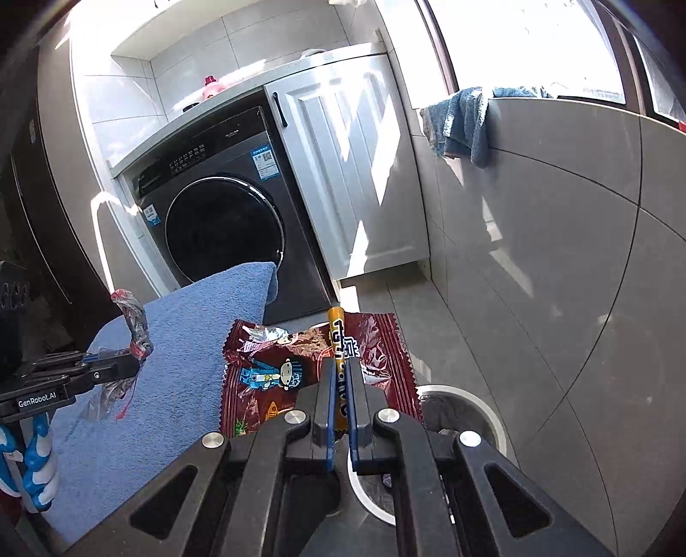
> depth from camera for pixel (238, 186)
approximately 754 mm
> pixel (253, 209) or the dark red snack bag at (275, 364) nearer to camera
the dark red snack bag at (275, 364)
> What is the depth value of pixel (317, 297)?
approximately 1058 mm
